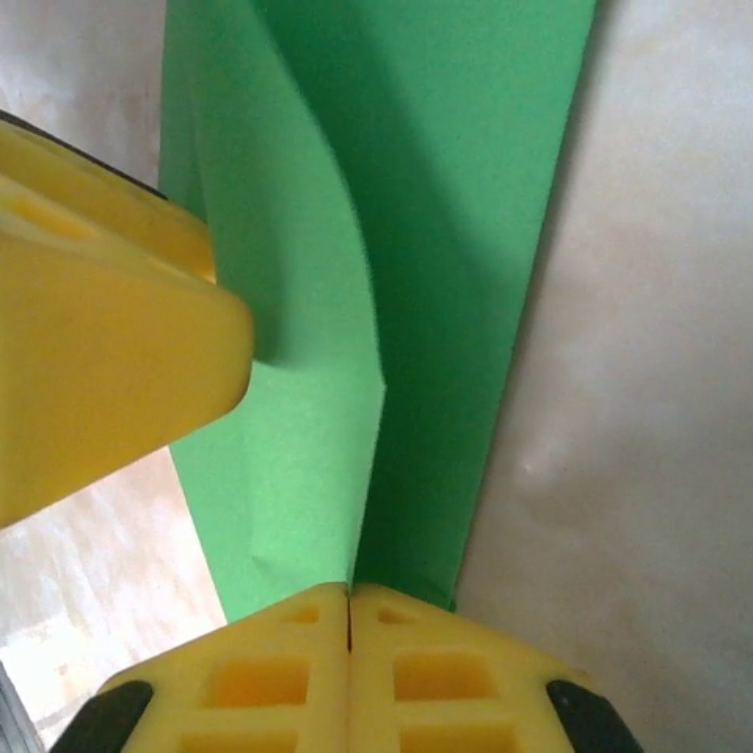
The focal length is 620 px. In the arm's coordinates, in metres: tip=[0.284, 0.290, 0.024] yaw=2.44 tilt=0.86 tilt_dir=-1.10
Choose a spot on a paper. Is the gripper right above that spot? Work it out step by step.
Paper: at (468, 236)
Going straight down, the gripper lands at: (394, 592)
Offset right in the image ~ 0.013 m
Offset up in the image ~ 0.056 m
Image right, in the arm's axes = (cos(yaw), sin(yaw)) = (cos(2.44), sin(2.44)) = (-0.764, 0.645)
Image up, in the arm's axes = (-sin(yaw), cos(yaw)) = (-0.645, -0.764)
Move = offset right * image right + offset up * image up = 0.013 * (-0.764, 0.645) + 0.056 * (-0.645, -0.764) = (-0.046, -0.034) m
Goal = tip + move = (0.284, 0.290) + (-0.046, -0.034) = (0.238, 0.256) m
Length of the move = sqrt((-0.046)**2 + (-0.034)**2) = 0.057 m
Lined up (within 0.02 m)? 0.057 >= 0.02, so no
